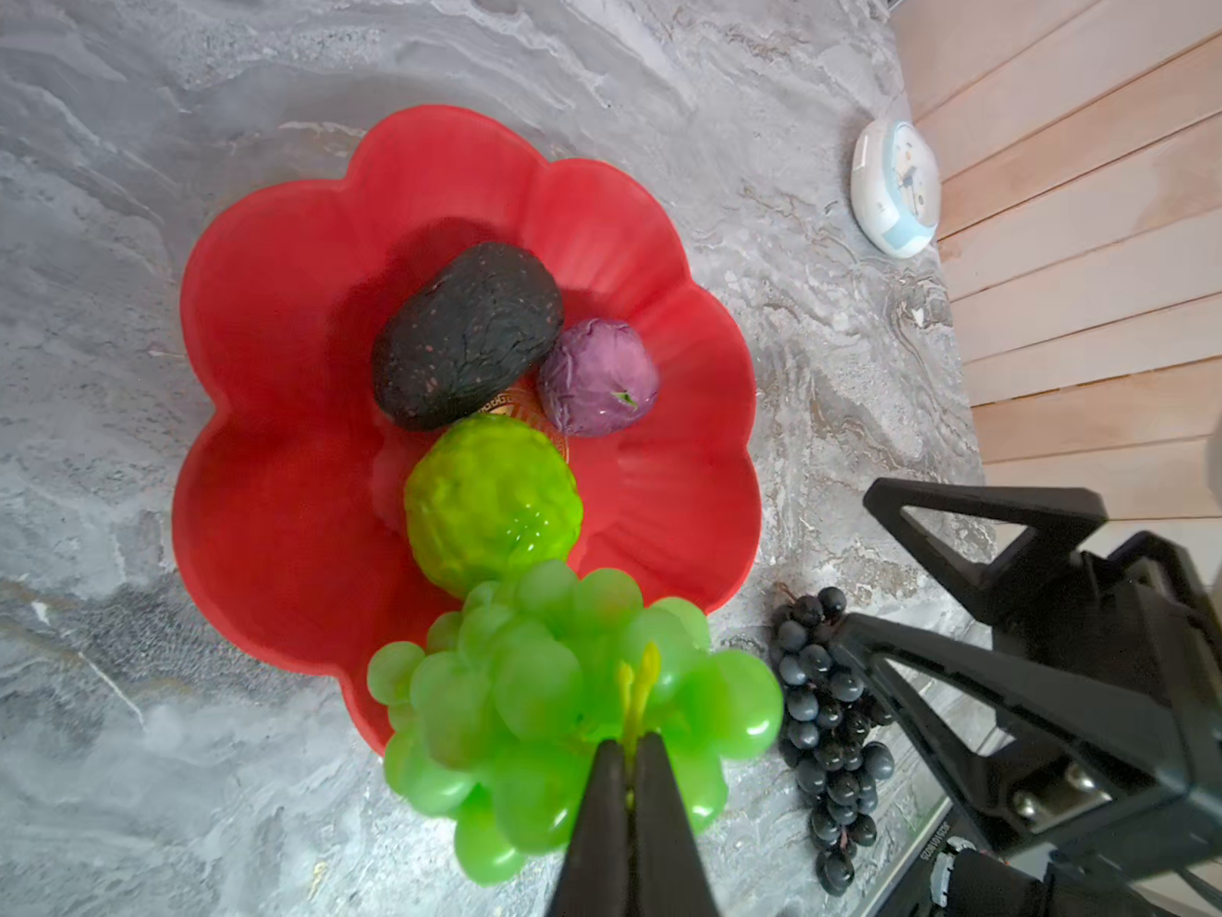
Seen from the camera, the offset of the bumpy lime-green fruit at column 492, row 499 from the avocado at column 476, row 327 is 10 millimeters right, 61 millimeters down and 14 millimeters back.
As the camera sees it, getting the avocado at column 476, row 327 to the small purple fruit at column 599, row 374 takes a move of 45 millimeters right, 12 millimeters down and 30 millimeters forward.
